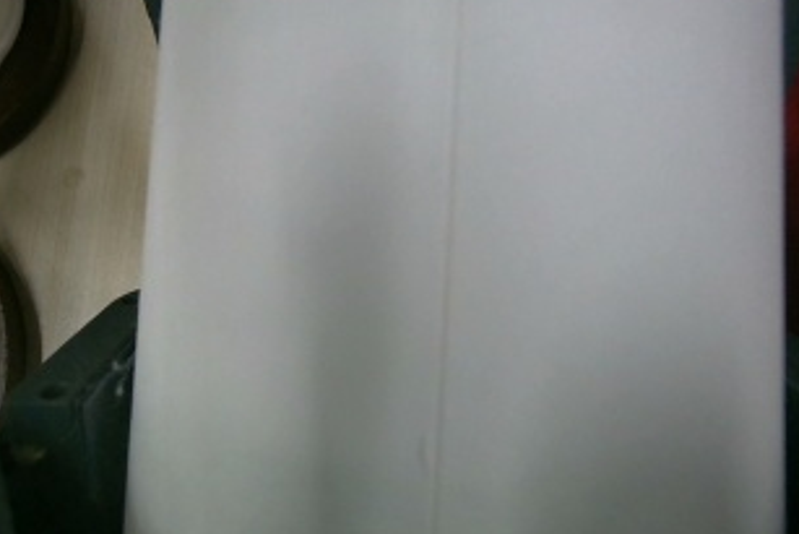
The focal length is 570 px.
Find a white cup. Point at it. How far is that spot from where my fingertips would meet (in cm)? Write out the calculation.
Where the fingertips would meet: at (405, 311), depth ≈ 11.4 cm
White cup: at (456, 272), depth ≈ 4.8 cm
Forward = object depth - fingertip depth = 4.8 - 11.4 = -6.6 cm
Right of the fingertips ≈ -0.1 cm
Down from the fingertips ≈ -0.8 cm
Straight-line distance = √(forward² + right² + down²) = √((-6.6)² + (-0.1)² + (-0.8)²) = 6.6 cm
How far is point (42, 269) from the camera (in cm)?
16.0
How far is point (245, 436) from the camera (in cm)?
5.1
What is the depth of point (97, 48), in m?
0.175
